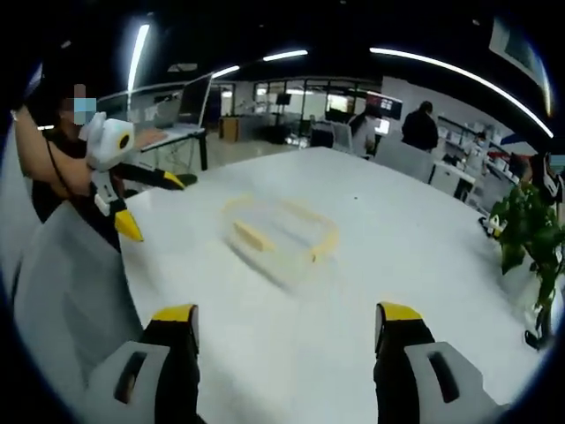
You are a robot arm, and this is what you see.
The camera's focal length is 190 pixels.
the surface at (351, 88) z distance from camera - 403 cm
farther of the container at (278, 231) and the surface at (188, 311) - the container at (278, 231)
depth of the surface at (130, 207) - 41 cm
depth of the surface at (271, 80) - 449 cm
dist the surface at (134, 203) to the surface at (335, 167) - 80 cm
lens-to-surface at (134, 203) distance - 43 cm
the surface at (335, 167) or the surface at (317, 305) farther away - the surface at (335, 167)
